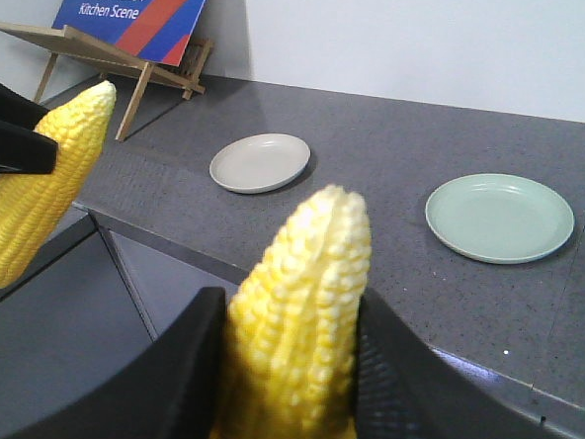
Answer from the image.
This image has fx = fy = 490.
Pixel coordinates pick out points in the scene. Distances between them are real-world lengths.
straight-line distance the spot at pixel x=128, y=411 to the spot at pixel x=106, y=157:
108.7 cm
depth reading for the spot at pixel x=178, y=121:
116.3 cm
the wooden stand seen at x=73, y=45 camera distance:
110.8 cm
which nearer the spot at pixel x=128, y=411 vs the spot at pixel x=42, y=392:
the spot at pixel x=128, y=411
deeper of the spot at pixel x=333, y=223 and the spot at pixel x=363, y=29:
the spot at pixel x=363, y=29
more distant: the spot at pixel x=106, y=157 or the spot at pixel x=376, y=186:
the spot at pixel x=106, y=157
